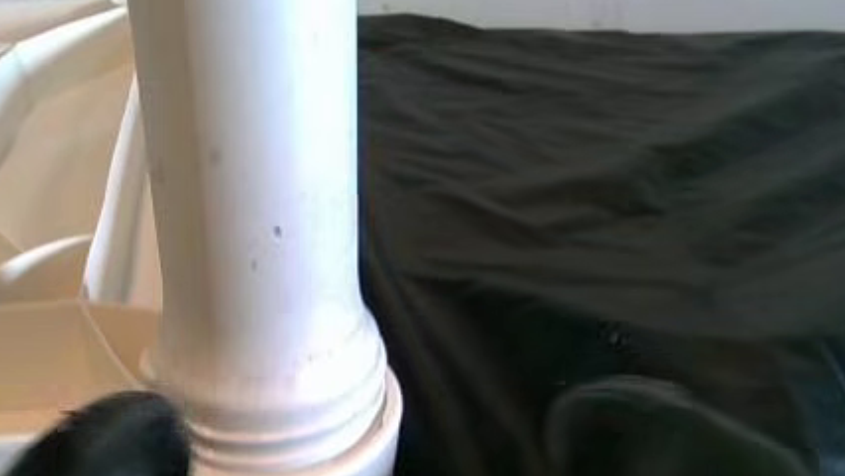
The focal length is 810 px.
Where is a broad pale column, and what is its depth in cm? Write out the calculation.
Position in the image: (268, 354)
Endpoints: (160, 240), (355, 223)
Apparent size = sqrt((355 - 160)^2 + (240 - 223)^2) = 196 px
Real size ≈ 3.3 cm
Distance = focal length * real size / apparent size = 810 * 3.3 / 196 = 13.6 cm
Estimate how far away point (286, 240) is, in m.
0.130
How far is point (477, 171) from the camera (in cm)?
39.9
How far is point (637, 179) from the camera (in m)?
0.380
